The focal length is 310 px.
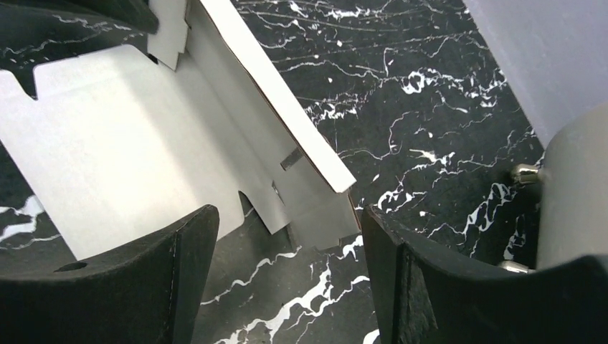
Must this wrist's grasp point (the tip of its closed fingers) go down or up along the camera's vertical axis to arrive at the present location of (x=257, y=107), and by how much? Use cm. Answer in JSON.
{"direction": "up", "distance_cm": 6.2}

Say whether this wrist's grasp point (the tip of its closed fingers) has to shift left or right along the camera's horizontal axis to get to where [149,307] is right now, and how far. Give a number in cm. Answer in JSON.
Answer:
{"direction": "left", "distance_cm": 3.3}

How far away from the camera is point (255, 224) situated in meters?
0.229

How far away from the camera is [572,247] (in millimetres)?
239

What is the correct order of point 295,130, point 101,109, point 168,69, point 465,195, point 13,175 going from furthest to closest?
point 465,195 → point 168,69 → point 101,109 → point 13,175 → point 295,130

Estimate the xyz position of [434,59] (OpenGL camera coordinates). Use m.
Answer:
(0.158, 0.141, -0.375)

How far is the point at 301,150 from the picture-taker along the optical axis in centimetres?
15.7

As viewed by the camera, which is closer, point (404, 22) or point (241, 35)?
point (241, 35)

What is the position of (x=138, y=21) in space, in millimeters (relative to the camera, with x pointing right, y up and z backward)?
(-103, 95, -190)

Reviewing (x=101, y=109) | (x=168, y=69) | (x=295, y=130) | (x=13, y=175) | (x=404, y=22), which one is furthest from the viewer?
(x=404, y=22)

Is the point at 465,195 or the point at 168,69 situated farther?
the point at 465,195

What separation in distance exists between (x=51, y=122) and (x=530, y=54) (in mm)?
533

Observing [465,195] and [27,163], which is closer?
[27,163]

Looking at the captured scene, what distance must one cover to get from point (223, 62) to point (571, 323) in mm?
211

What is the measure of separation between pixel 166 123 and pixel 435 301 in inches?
8.27

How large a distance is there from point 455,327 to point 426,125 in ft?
0.995

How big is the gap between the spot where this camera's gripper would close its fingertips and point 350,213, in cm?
4.0

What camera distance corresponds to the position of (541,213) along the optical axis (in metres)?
0.312

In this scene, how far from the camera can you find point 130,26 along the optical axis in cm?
19.3

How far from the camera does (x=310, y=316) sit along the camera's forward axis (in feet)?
0.740

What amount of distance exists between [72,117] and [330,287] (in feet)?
0.698

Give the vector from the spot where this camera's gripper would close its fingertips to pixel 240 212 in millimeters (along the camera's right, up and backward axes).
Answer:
(-39, -9, -77)

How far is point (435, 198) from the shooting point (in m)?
0.310

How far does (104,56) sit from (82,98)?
0.037 meters

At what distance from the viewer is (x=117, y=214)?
7.60 inches

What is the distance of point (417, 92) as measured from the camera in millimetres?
344

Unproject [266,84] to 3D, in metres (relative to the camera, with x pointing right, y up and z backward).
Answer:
(-0.020, 0.047, -0.160)
